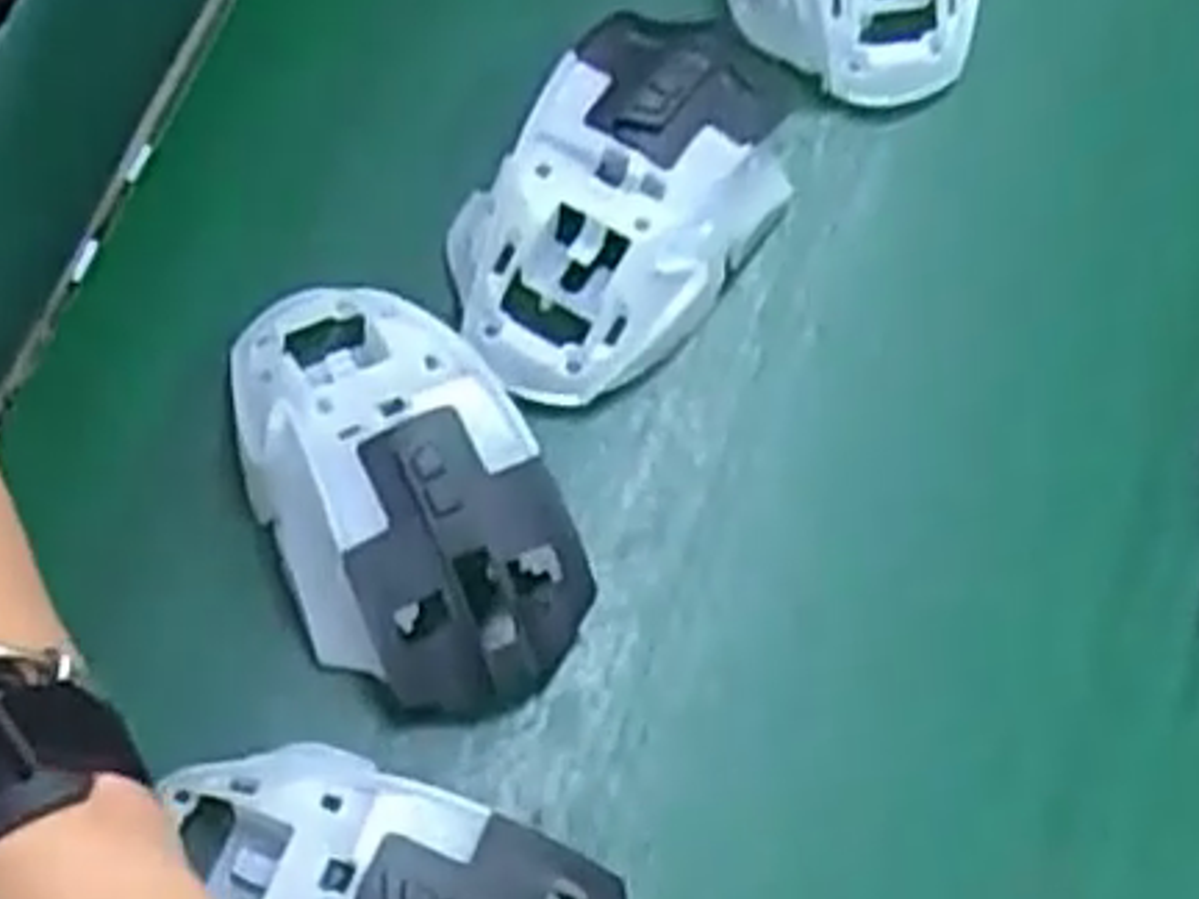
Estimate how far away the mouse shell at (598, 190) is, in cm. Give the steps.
Opposite edges: (741, 42), (494, 374)
Physical size ≈ 10.6 cm
Size in pixels = √((741 − 494)² + (374 − 42)²) = 414 px
Focal length ≈ 1670 px
Distance = focal length × physical size / size in pixels = 1670 × 10.6 / 414 = 42.8 cm
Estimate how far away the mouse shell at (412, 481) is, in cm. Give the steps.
Opposite edges: (317, 288), (493, 719)
Physical size ≈ 11.3 cm
Size in pixels = √((493 − 317)² + (719 − 288)²) = 466 px
Distance = focal length × physical size / size in pixels = 1670 × 11.3 / 466 = 40.5 cm
